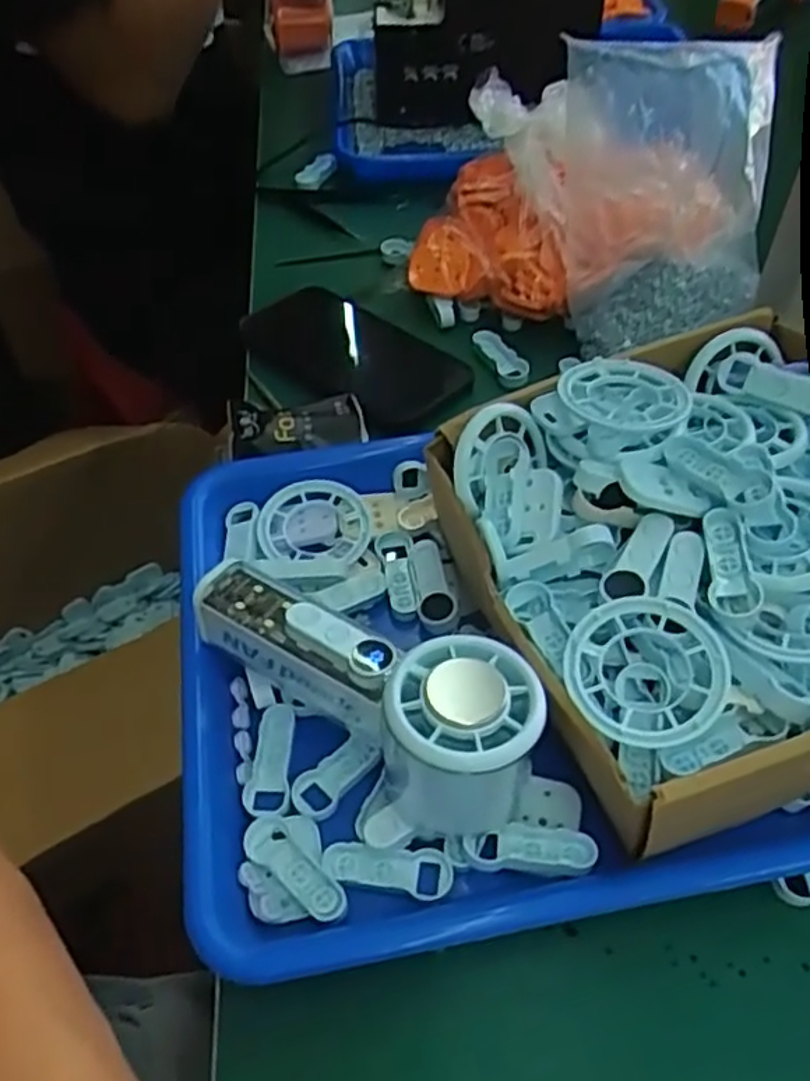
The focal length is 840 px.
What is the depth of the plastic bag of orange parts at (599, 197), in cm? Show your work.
Endpoints: (409, 262), (758, 262)
Actual size ~ 20.8 cm
Size in pixels = 758 - 409 = 349 px
Depth = focal length * actual size / size in pixels = 840 * 20.8 / 349 = 50.1 cm
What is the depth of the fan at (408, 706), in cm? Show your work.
Endpoints: (194, 609), (547, 719)
Actual size ~ 14.6 cm
Size in pixels = sqrt((547 - 194)**2 + (719 - 609)**2) = 370 px
Depth = focal length * actual size / size in pixels = 840 * 14.6 / 370 = 33.1 cm
